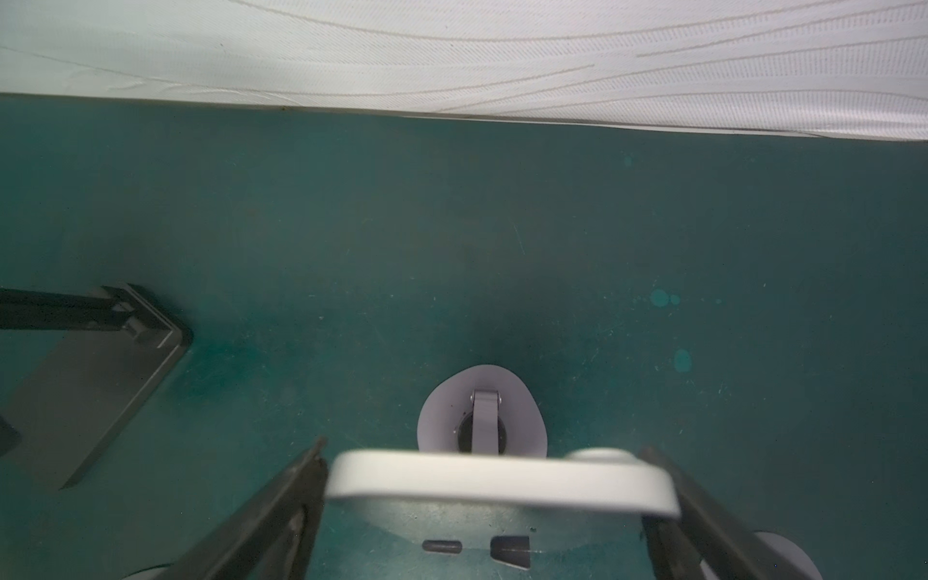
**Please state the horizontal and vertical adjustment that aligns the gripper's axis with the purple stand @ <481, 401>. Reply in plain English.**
You'd move 0.3 centimetres right and 7.4 centimetres down.

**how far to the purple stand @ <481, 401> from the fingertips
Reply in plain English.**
Estimated at 11.9 centimetres.

